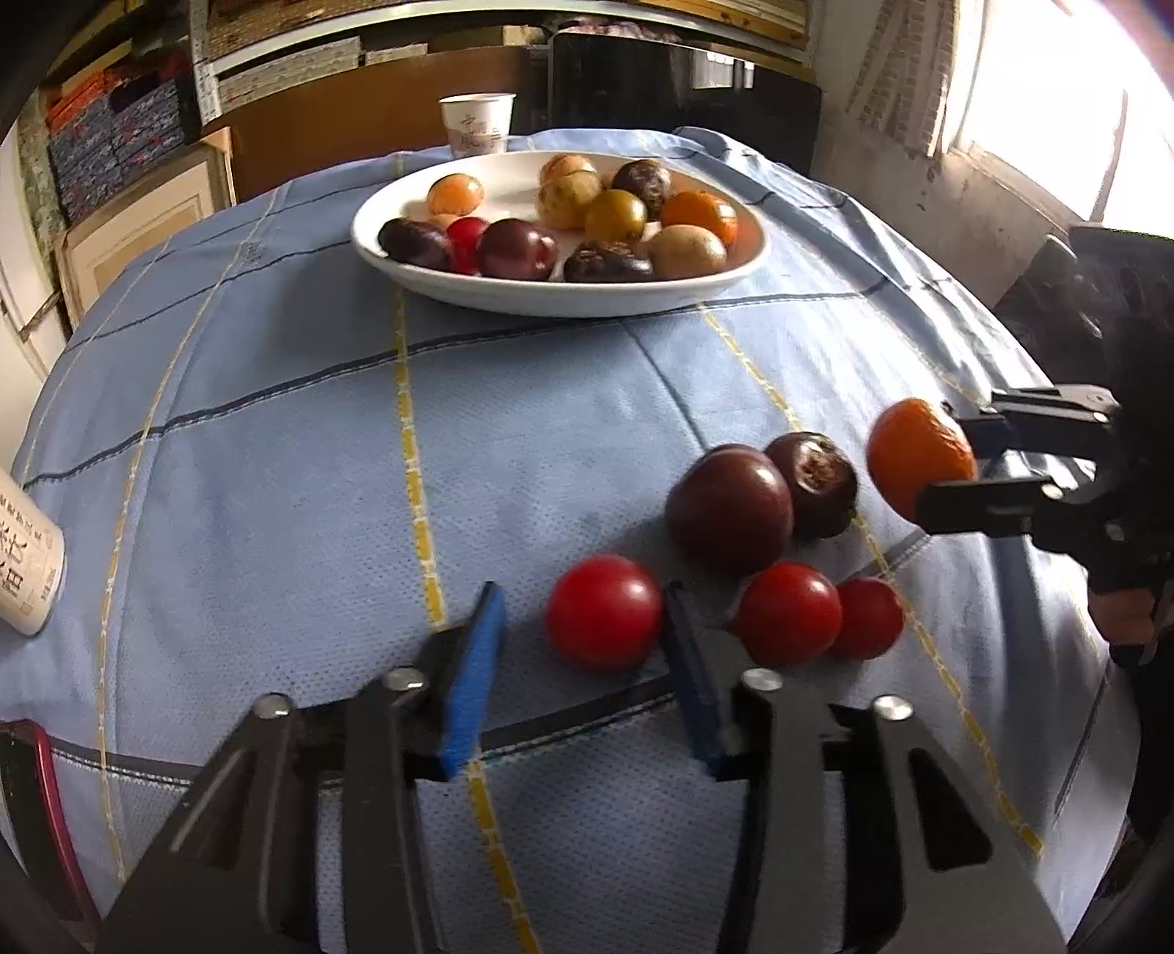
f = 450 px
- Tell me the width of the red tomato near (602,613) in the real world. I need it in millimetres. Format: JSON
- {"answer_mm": 29}
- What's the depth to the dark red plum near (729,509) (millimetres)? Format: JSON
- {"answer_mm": 118}
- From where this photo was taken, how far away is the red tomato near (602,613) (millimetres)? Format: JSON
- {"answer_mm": 103}
